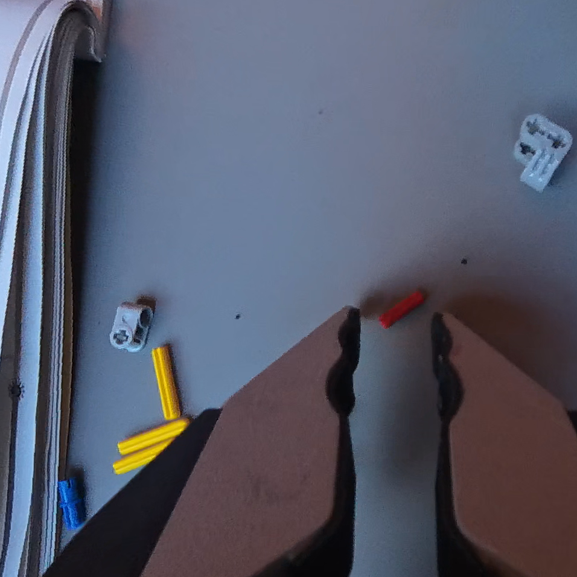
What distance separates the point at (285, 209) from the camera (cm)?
17.1 cm.
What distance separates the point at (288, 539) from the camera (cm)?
6.7 cm.
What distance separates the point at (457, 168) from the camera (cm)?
15.8 cm.
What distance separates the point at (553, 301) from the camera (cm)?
13.9 cm.
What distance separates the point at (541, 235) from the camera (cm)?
14.5 cm.
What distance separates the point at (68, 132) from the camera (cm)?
18.4 cm.
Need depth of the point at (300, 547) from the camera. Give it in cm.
6.6 cm.
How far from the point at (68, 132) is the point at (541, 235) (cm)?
15.5 cm.
